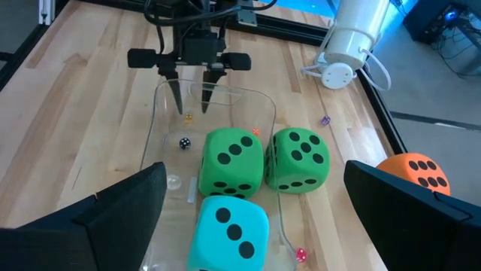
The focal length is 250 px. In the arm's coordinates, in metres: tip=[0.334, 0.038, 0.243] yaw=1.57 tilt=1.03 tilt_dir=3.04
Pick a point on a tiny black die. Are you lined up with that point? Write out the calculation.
Tiny black die: pixel (184, 143)
Spot straight below the gripper: (219, 259)
Gap right in the image ≈ -0.059 m
Gap up in the image ≈ 0.178 m
Image right, in the arm's axes = (cos(yaw), sin(yaw)) = (cos(1.57), sin(1.57)) = (0.001, 1.000)
Image up, in the arm's axes = (-sin(yaw), cos(yaw)) = (-1.000, 0.001)
Move = gap right × image right + gap up × image up = -0.059 × (0.001, 1.000) + 0.178 × (-1.000, 0.001) = (-0.178, -0.059) m
New position = tip + move = (0.334, 0.038) + (-0.178, -0.059) = (0.156, -0.021) m
Distance to move = √((-0.178)² + (-0.059)²) = 0.188 m
Lined up (within 0.02 m)? 0.188 ≥ 0.02, so no
